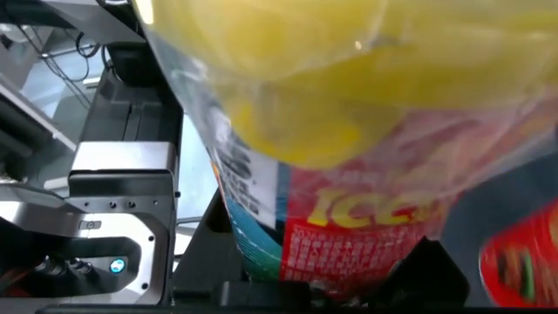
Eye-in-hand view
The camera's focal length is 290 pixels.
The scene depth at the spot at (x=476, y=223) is 203 mm.
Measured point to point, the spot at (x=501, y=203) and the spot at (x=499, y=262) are 64 mm apart.
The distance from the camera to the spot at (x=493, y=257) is 173 mm.
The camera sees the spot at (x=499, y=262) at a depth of 167 mm.
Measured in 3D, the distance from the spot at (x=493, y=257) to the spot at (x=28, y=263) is 395 mm.
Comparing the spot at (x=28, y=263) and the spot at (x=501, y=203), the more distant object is the spot at (x=28, y=263).
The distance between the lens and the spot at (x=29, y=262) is 285 mm.
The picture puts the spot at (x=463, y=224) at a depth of 204 mm.
